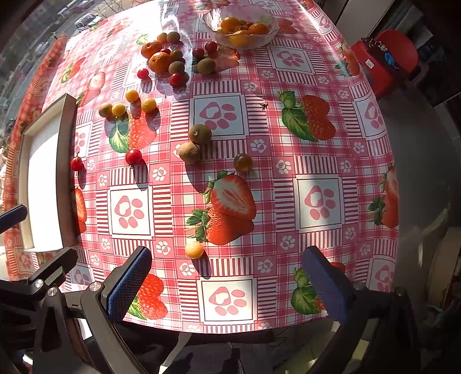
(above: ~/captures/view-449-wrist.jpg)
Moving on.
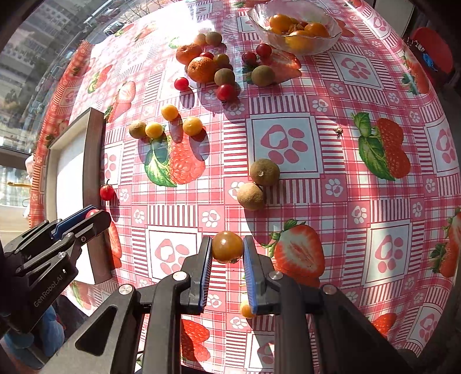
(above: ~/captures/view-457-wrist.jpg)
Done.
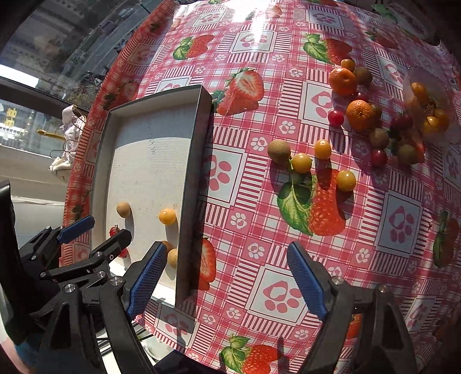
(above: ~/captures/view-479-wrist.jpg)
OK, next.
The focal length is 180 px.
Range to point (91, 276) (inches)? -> ~3.4 inches
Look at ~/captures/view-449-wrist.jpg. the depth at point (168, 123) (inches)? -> ~8.8 inches
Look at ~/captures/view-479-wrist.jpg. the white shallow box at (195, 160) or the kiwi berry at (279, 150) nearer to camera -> The kiwi berry
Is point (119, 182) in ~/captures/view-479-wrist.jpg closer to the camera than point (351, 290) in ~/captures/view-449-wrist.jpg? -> No
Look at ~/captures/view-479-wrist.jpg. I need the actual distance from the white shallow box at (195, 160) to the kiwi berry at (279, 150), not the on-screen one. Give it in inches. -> ~3.8 inches
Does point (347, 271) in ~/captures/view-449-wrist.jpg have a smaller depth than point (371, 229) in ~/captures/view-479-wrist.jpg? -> No
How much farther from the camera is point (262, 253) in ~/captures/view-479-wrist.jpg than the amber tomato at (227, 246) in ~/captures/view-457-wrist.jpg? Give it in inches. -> 3.1 inches
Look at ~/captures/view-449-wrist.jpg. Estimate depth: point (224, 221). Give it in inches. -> ~8.3 inches
